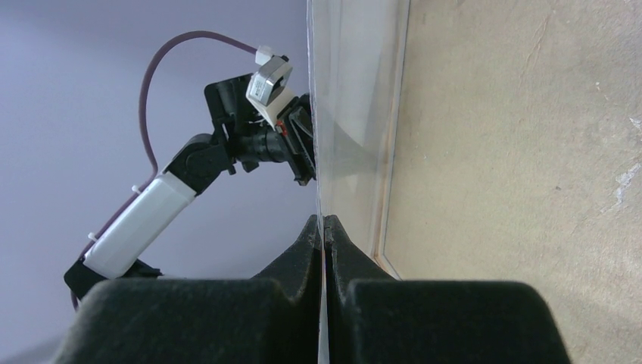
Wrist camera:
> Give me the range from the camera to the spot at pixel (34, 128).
Its depth is about 70.1 centimeters.
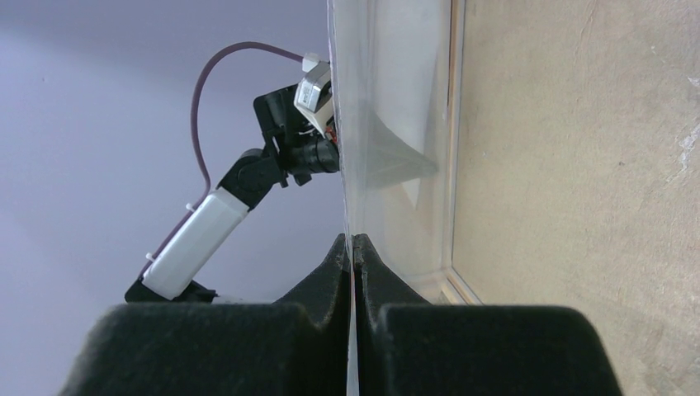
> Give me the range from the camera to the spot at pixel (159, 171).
Its depth is about 80.1 centimeters.
